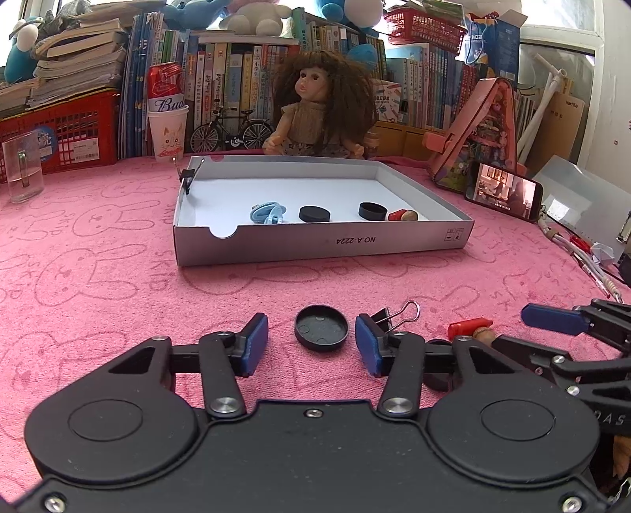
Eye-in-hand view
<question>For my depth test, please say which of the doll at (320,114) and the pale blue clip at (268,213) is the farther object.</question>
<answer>doll</answer>
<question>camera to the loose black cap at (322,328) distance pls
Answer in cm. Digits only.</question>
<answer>17.7</answer>
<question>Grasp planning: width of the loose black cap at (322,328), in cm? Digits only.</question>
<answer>3.3</answer>
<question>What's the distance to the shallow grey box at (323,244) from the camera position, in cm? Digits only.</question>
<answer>24.2</answer>
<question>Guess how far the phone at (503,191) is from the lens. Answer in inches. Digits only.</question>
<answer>18.1</answer>
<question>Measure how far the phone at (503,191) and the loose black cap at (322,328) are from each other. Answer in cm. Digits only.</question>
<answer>47.5</answer>
